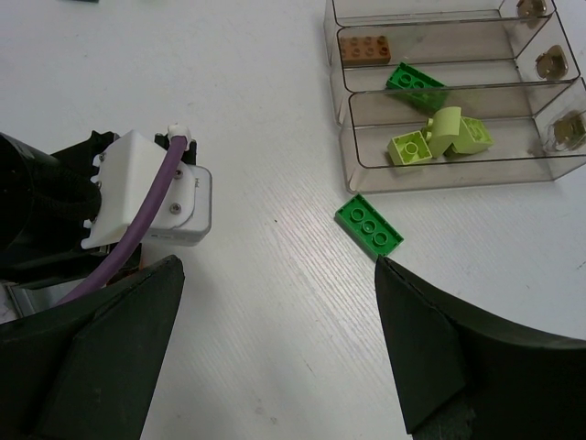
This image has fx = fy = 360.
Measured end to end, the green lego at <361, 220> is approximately 6.5 cm.
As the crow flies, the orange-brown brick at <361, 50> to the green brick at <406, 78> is 6.0 cm.
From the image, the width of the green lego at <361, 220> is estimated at 3.6 cm.
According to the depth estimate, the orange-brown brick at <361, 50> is 40.9 cm from the camera.
